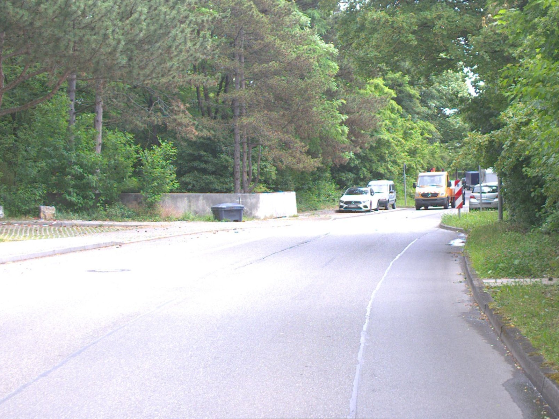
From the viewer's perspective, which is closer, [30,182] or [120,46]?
[120,46]

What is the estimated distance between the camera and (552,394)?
8.06m

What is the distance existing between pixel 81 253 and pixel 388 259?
22.0ft

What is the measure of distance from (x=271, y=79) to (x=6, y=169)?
590 inches

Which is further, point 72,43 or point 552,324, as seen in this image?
point 72,43

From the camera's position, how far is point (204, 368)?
9761mm

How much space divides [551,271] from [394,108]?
54.9 metres

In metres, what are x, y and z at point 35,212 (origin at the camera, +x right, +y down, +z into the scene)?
(-8.46, 0.10, 41.73)

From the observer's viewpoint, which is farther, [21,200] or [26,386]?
[21,200]

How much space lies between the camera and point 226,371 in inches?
376

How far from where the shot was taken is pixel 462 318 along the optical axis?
1330 centimetres

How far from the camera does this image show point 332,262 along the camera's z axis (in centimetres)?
2285

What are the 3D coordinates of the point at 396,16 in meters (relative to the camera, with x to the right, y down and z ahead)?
(2.31, -3.79, 23.59)

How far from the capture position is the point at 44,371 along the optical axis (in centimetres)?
954

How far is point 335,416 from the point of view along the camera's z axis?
25.8 feet

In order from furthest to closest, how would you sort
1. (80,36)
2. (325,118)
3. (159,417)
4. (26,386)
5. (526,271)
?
(325,118) > (80,36) > (526,271) > (26,386) > (159,417)

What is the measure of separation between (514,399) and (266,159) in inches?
2040

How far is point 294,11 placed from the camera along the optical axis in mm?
53799

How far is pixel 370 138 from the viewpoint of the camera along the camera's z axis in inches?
2687

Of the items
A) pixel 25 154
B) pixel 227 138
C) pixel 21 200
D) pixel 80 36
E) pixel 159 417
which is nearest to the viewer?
pixel 159 417

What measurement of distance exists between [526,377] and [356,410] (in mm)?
1939

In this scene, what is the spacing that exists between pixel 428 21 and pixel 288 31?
30854 millimetres

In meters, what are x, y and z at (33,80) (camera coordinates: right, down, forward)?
(-8.61, -4.50, 41.99)
